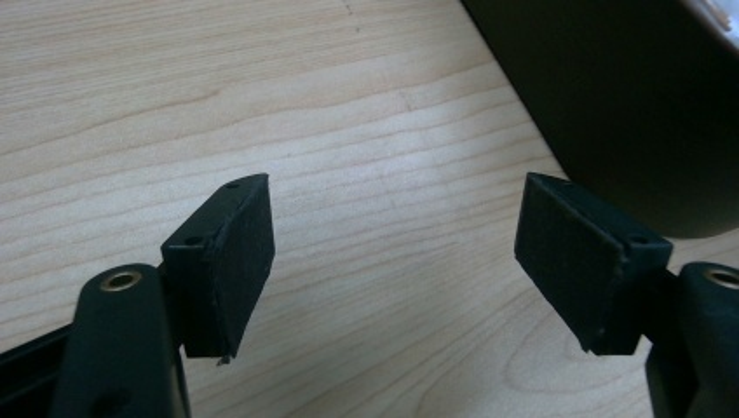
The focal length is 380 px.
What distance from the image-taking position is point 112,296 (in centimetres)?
6.3

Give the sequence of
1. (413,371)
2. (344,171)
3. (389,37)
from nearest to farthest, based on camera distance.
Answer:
(413,371) < (344,171) < (389,37)

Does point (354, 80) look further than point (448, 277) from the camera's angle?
Yes

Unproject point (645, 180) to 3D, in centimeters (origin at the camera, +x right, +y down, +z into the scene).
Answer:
(8.8, -0.9, 11.9)

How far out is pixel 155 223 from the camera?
4.78 inches

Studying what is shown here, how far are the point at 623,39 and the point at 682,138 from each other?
0.107ft

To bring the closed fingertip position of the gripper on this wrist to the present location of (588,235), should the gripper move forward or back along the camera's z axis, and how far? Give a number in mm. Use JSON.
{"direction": "back", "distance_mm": 36}

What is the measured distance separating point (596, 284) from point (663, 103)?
64 mm

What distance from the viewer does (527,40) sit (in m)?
0.145

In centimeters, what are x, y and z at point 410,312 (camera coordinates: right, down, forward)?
(1.3, 3.2, 11.7)

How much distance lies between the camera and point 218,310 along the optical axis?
0.231ft

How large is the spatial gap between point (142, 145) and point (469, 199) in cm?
11.8

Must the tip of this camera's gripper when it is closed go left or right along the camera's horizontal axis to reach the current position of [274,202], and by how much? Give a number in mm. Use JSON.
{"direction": "left", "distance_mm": 42}

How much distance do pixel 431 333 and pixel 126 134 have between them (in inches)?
4.92

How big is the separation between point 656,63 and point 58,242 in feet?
0.594

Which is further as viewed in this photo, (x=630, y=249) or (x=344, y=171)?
(x=344, y=171)

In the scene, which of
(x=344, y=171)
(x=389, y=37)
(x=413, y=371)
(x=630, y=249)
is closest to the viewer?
(x=630, y=249)

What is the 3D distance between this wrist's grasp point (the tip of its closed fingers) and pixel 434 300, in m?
0.030

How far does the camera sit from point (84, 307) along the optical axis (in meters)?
0.061

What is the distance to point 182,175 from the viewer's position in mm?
129

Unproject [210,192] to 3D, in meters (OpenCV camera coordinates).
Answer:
(-0.054, -0.006, 0.127)

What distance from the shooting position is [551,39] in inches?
5.22

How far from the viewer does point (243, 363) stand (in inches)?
4.21

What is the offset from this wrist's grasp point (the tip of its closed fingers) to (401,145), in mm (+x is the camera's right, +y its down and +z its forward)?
(2, -26, 32)

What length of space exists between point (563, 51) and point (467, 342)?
0.337ft

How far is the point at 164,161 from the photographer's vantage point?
0.429 feet
